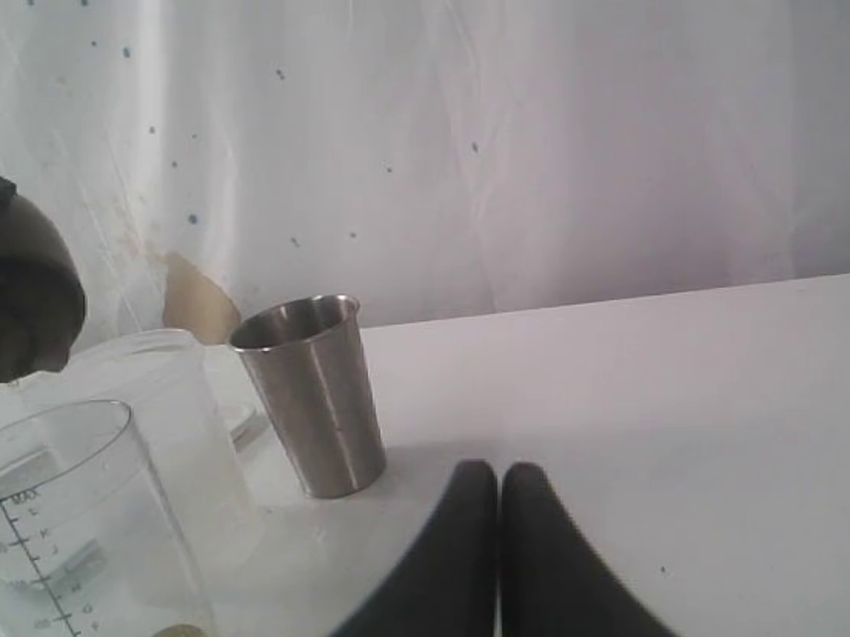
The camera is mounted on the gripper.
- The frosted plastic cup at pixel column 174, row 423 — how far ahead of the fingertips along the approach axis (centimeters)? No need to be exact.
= 28
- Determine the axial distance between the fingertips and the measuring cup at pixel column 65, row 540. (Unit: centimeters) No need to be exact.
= 16
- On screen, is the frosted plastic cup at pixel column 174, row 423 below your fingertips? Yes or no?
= no
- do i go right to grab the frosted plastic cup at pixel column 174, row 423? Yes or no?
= no
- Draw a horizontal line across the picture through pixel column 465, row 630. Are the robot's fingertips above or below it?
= above
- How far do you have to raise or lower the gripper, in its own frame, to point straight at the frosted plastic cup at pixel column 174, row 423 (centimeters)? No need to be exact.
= down 12
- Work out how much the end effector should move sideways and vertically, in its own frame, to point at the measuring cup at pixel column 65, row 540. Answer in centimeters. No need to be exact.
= left 17, down 11
